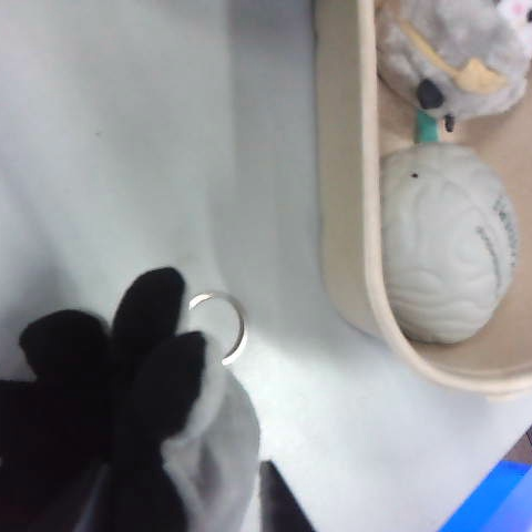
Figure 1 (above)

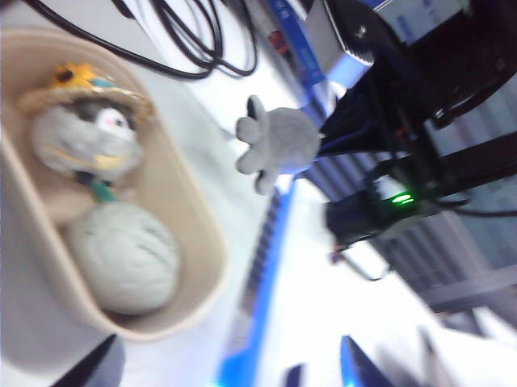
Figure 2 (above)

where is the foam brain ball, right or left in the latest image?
left
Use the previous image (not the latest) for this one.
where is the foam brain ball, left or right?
right
